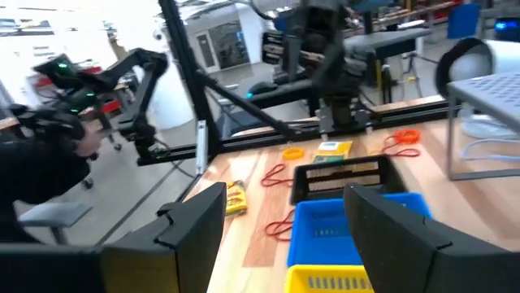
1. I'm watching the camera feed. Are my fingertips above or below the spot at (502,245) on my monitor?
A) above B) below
A
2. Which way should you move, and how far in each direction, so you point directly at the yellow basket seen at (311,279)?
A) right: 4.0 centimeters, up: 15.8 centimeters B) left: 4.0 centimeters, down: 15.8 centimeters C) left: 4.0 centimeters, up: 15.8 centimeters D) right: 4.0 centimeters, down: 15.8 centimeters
D
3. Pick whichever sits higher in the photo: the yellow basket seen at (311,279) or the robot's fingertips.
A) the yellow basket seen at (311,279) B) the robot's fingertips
B
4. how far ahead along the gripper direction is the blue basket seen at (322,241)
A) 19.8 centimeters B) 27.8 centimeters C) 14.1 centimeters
A
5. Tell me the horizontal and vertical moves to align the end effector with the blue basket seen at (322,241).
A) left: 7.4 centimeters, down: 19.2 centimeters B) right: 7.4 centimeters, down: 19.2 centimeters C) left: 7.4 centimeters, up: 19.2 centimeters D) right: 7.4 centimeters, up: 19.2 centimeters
B
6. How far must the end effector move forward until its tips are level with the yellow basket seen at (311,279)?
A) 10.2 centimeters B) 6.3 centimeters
A
